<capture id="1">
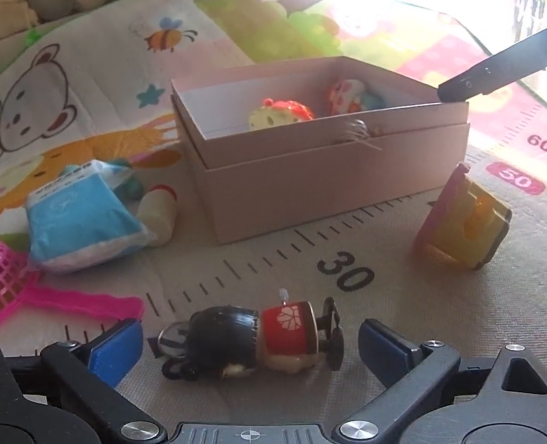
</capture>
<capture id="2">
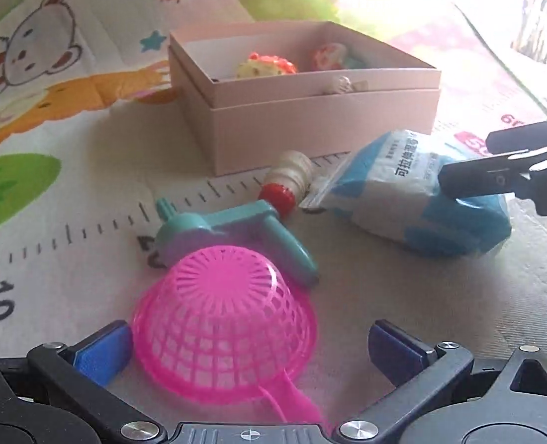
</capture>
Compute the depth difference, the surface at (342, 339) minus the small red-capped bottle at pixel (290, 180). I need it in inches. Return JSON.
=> {"answer_in": -2.4}
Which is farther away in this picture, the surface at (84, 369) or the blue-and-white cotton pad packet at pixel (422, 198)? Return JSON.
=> {"answer": "blue-and-white cotton pad packet at pixel (422, 198)"}
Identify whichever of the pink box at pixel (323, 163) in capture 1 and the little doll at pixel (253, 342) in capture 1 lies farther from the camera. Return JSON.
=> {"answer": "pink box"}
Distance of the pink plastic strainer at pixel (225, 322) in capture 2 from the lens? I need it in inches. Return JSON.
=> {"answer_in": 4.8}
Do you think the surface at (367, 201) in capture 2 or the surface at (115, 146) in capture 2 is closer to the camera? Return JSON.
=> {"answer": "surface at (367, 201) in capture 2"}
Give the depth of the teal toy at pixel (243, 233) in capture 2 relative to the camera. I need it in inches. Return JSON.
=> {"answer_in": 7.8}
